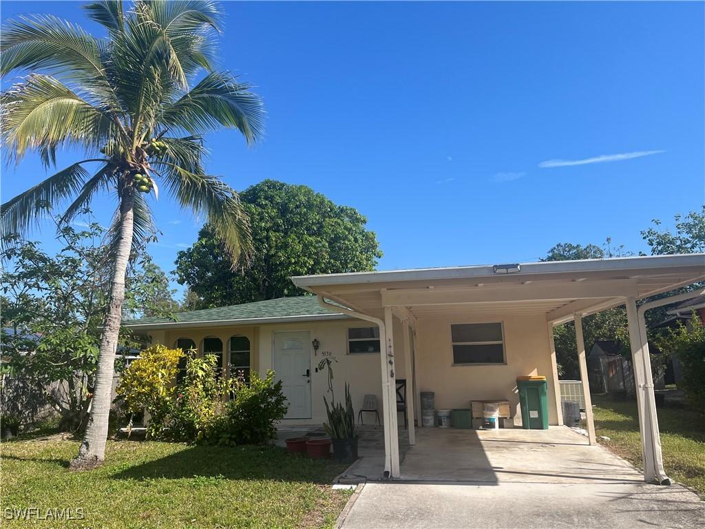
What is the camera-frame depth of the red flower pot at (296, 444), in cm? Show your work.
Edges: (285, 441), (307, 441)
Physical span across the view ≈ 37.0 cm
Apparent span = 307 - 285 = 22 px
Focal length ≈ 450 px
Depth = focal length · physical span / apparent span = 450 · 37.0 / 22 = 756.8 cm
